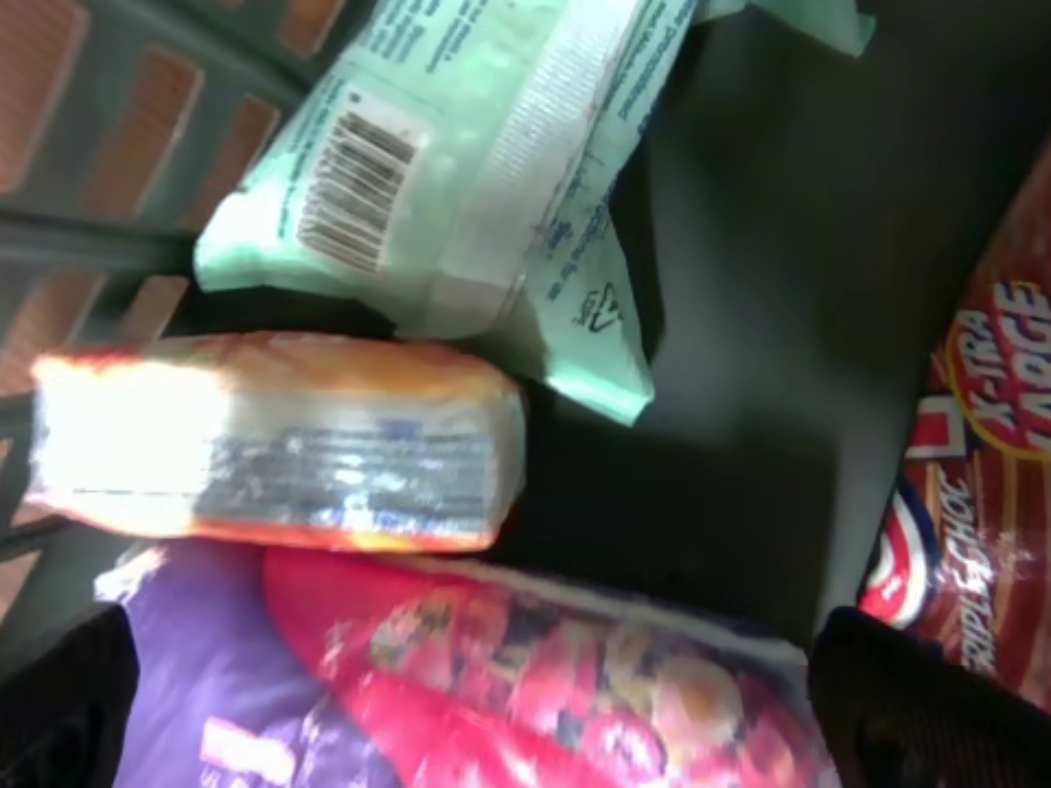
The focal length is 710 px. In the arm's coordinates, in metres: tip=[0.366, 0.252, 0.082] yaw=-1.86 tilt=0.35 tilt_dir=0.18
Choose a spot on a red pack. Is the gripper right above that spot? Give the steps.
Red pack: at (1019, 568)
Going straight down, the gripper lands at: (483, 583)
Offset right in the image ≈ 0.090 m
Offset up in the image ≈ 0.003 m
Image right, in the arm's axes = (cos(yaw), sin(yaw)) = (cos(-1.86), sin(-1.86)) = (-0.285, -0.958)
Image up, in the arm's axes = (-sin(yaw), cos(yaw)) = (0.958, -0.285)
Move = offset right × image right + offset up × image up = 0.090 × (-0.285, -0.958) + 0.003 × (0.958, -0.285) = (-0.023, -0.087) m
Target = tip + move = (0.366, 0.252) + (-0.023, -0.087) = (0.343, 0.165) m
Distance to move = √((-0.023)² + (-0.087)²) = 0.090 m
Lined up (within 0.02 m)? 0.090 ≥ 0.02, so no
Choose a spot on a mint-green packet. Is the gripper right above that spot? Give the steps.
Mint-green packet: at (414, 206)
Going straight down, the gripper lands at: (483, 583)
Offset right in the image ≈ -0.011 m
Offset up in the image ≈ 0.060 m
Image right, in the arm's axes = (cos(yaw), sin(yaw)) = (cos(-1.86), sin(-1.86)) = (-0.285, -0.958)
Image up, in the arm's axes = (-sin(yaw), cos(yaw)) = (0.958, -0.285)
Move = offset right × image right + offset up × image up = -0.011 × (-0.285, -0.958) + 0.060 × (0.958, -0.285) = (0.061, -0.007) m
Target = tip + move = (0.366, 0.252) + (0.061, -0.007) = (0.427, 0.245) m
Distance to move = √(0.061² + (-0.007)²) = 0.061 m
Lined up (within 0.02 m)? 0.061 ≥ 0.02, so no
